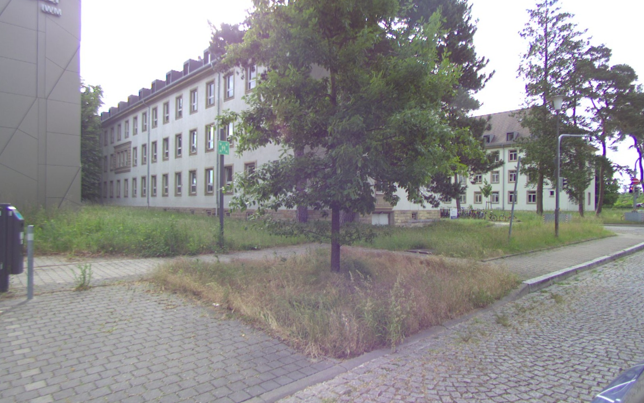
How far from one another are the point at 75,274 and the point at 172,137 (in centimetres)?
3227

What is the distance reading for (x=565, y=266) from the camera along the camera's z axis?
31.2 feet

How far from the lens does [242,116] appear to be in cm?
751

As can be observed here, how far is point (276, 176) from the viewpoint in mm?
6669

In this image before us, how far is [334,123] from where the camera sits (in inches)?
247

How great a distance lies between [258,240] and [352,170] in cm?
672

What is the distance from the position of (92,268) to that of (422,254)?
24.1 ft

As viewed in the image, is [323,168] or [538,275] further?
[538,275]

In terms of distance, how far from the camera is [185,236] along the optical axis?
10909 mm

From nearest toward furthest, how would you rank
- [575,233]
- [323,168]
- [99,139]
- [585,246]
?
[323,168] < [585,246] < [575,233] < [99,139]

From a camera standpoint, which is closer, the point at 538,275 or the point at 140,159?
the point at 538,275

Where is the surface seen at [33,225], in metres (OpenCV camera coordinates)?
(-8.41, 0.67, 10.81)

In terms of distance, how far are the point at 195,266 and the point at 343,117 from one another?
3977 millimetres

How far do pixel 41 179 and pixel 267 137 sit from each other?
11047mm

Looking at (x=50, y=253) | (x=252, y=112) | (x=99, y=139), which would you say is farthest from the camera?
(x=99, y=139)

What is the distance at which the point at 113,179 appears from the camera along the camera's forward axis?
49.2 metres

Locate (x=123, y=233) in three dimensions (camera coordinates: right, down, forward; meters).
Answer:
(-5.54, 0.85, 10.50)

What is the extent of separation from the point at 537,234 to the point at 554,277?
737 cm

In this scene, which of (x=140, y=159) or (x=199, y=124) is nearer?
(x=199, y=124)

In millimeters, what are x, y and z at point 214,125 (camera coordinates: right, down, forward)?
(-2028, -1386, 7231)

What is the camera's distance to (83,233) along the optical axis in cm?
953

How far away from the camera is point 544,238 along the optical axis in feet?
48.0

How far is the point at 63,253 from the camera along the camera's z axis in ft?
30.9
